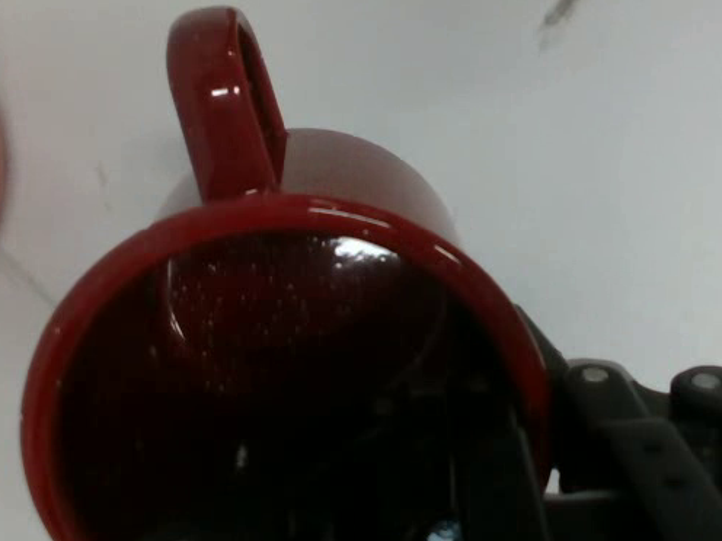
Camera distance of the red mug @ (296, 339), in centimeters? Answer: About 21.2cm
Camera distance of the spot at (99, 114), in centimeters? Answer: About 30.8cm
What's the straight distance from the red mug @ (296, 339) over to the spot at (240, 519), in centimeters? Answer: About 9.9cm
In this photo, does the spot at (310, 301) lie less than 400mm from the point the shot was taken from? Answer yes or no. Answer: Yes
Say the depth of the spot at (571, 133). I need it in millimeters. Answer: About 277mm
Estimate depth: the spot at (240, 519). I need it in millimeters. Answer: About 115mm
